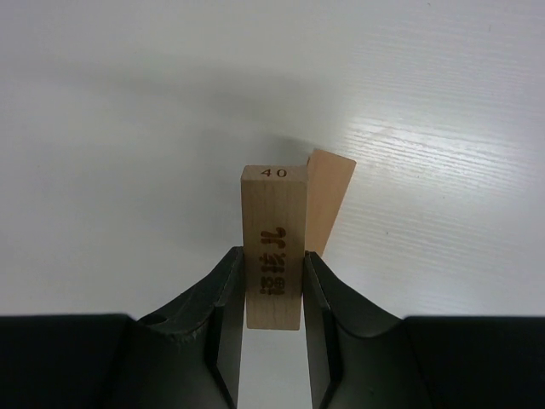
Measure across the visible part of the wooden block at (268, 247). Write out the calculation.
Physical span ≈ 2.4 cm
Edge pixels: (243, 247), (304, 247)
Span in the image = 304 - 243 = 61 px
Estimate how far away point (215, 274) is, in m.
0.108
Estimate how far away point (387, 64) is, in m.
0.248
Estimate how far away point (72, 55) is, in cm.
27.7
